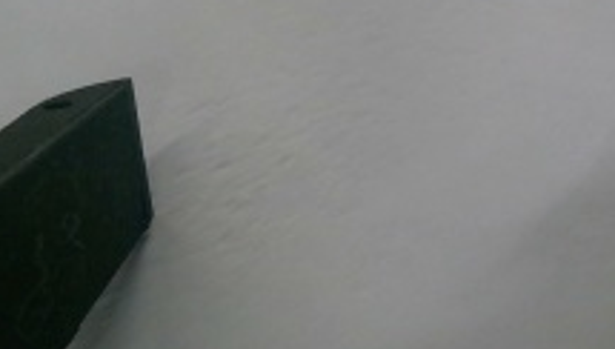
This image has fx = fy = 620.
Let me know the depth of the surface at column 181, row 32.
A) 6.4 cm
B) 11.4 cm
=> B
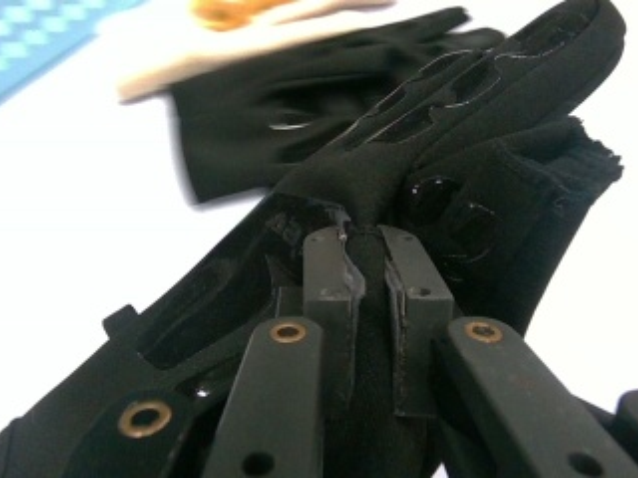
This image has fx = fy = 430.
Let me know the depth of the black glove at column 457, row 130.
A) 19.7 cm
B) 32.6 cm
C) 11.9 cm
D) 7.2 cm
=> C
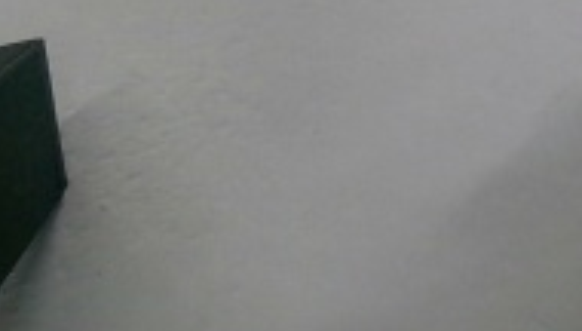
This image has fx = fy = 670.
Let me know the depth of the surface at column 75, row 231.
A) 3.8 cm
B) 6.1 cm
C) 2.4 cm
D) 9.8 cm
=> D
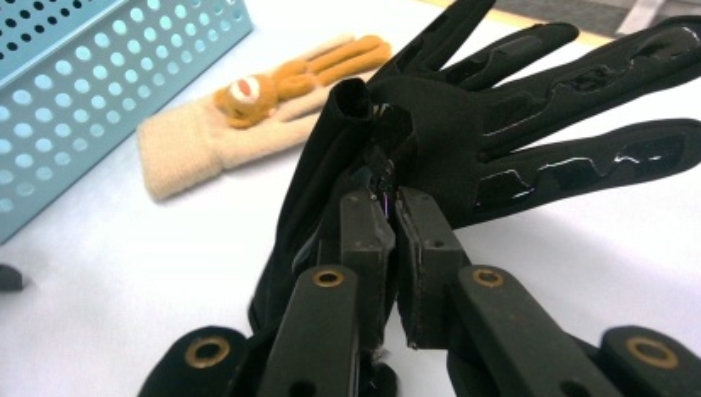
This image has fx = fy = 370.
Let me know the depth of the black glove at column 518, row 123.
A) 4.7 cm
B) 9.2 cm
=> B
